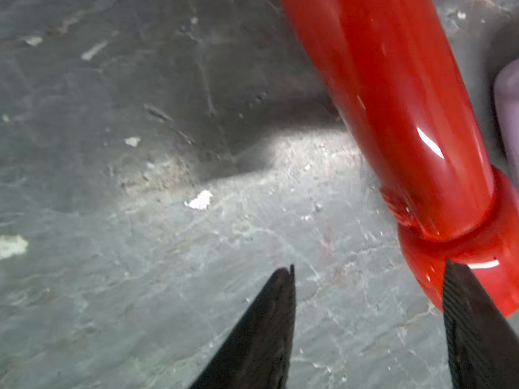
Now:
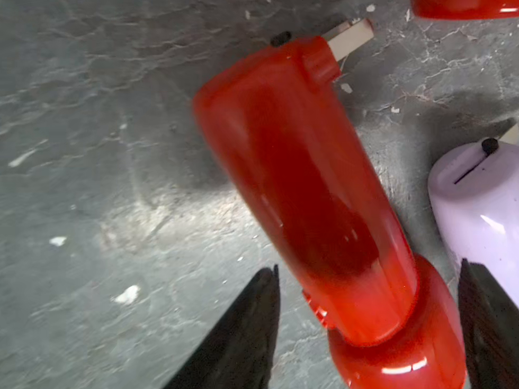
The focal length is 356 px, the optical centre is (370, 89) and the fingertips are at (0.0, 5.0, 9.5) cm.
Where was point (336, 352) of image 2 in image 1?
[411, 247]
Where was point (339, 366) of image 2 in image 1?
[413, 262]
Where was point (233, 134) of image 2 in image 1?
[322, 11]
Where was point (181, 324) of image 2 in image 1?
[251, 231]
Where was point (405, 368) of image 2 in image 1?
[478, 265]
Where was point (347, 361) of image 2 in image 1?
[422, 255]
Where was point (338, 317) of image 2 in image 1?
[417, 213]
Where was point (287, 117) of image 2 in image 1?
out of view
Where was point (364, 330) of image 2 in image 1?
[441, 226]
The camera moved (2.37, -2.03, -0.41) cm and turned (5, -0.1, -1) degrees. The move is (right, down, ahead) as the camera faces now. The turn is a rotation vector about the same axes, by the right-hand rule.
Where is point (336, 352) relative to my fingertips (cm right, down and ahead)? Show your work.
Same point in image 1: (411, 247)
Lens distortion: small
Corrected for the turn = (411, 247) rotated by (-5, 0.1, 1) degrees = (410, 287)
Shift in x = 410 - 336 = 74 px
Pixels from centre = 410 - 370 = 40 px
Depth = (focal length * move right - pixels from centre * move ahead) / shift = (356 * 2.37 - 40 * (-0.41)) / 74 = (843.72 - (-16.4)) / 74 = 860.12 / 74 = 11.6 cm
Right of the camera ≈ -1.1 cm
Down from the camera ≈ 8.0 cm
Offset = (right, down, depth) - fingertips = (-1.1, 8.0, 11.6) - (0.0, 5.0, 9.5) = (-1.1, 3.0, 2.1) cm
Is that point where the fingertips would close? no
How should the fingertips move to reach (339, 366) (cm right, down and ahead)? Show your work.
Same point in image 1: (413, 262)
Lens distortion: small
Corrected for the turn = (413, 262) rotated by (-5, 0.1, 1) degrees = (412, 303)
Shift in x = 412 - 339 = 73 px
Pixels from centre = 412 - 370 = 42 px
Depth = (focal length * move right - pixels from centre * move ahead) / shift = (356 * 2.37 - 42 * (-0.41)) / 73 = (843.72 - (-17.22)) / 73 = 860.94 / 73 = 11.8 cm
Right of the camera ≈ -1.0 cm
Down from the camera ≈ 8.6 cm
Offset = (right, down, depth) - fingertips = (-1.0, 8.6, 11.8) - (0.0, 5.0, 9.5) = (-1.0, 3.6, 2.3) cm
Is that point where the fingertips would close? no
